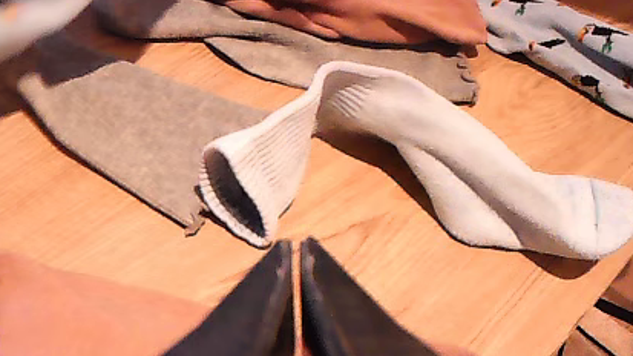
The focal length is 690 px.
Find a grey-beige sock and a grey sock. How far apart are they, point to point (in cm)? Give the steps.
Grey-beige sock: at (141, 128), depth ≈ 36.3 cm
Grey sock: at (273, 51), depth ≈ 42.1 cm
Gap in the image plane ≈ 8.3 cm
Depth gap = 42.1 - 36.3 = 5.8 cm
Total distance = sqrt(gap in the image plane^2 + depth gap^2) = sqrt(8.3^2 + 5.8^2) = 10.1 cm
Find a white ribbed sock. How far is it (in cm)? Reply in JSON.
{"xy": [492, 201], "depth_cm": 32.7}
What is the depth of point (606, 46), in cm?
42.7
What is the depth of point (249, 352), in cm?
9.0
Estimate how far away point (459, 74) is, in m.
0.43
